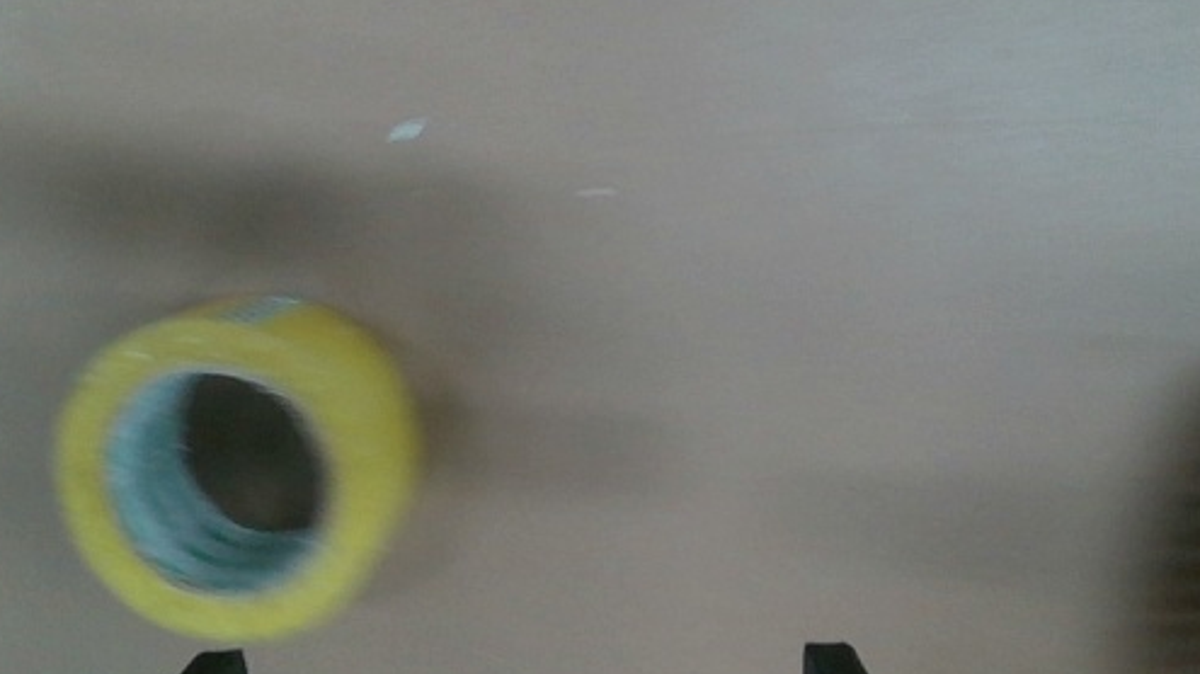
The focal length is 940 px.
Query: More than 5 cm wide: is that true of the tape?
Result: Yes.
